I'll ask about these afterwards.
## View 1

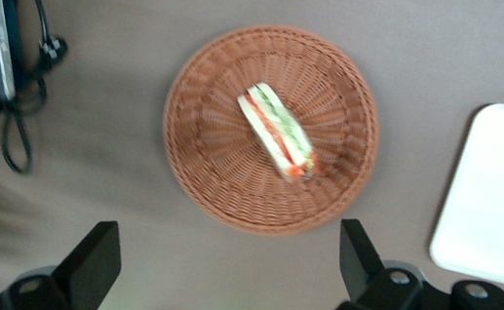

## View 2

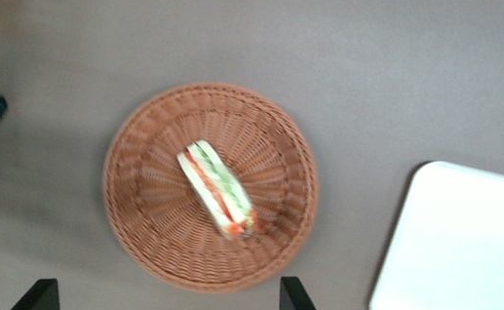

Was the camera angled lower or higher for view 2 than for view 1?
higher
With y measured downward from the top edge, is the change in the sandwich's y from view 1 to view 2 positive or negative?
positive
